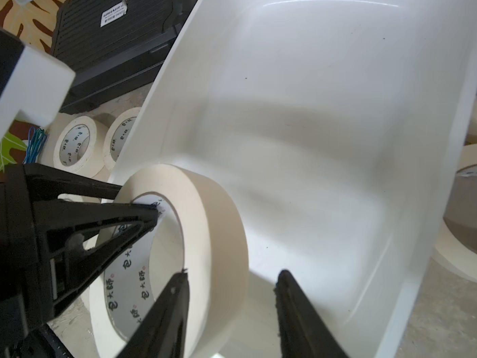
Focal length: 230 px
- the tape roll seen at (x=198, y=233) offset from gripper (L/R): 0.7 inches left
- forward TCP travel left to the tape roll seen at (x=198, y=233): 1.2 inches
